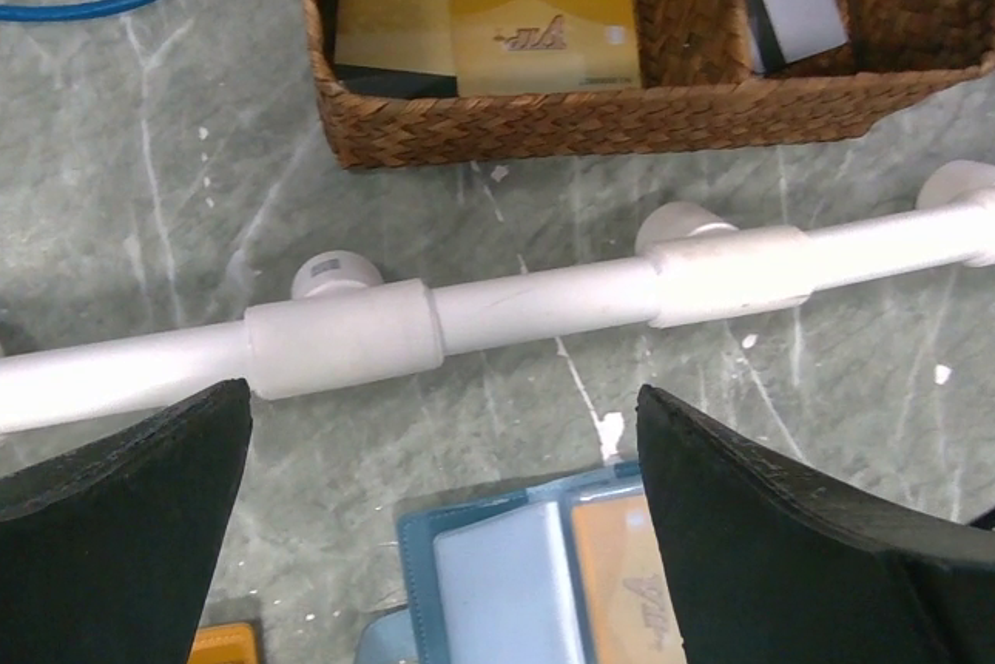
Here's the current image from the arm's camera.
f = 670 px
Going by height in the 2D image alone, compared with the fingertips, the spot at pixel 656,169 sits higher.
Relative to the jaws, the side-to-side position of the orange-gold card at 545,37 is 0.039 m to the right.
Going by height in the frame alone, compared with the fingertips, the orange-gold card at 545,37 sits higher.
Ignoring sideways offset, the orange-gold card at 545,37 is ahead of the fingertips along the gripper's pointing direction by 0.206 m.
